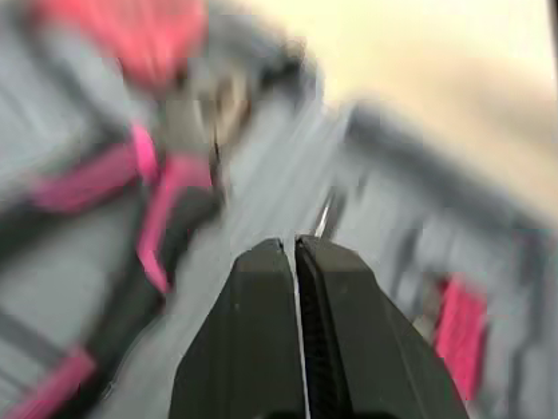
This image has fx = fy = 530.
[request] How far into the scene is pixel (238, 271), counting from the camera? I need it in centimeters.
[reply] 8 cm, roughly.
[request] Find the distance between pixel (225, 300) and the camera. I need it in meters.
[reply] Roughly 0.07 m from the viewpoint.
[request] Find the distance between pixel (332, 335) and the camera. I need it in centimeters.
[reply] I'd estimate 7 cm.
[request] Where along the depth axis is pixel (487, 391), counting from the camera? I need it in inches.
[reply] 6 in from the camera.
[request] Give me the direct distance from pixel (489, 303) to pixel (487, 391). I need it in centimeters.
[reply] approx 3 cm
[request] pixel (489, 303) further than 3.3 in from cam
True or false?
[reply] true
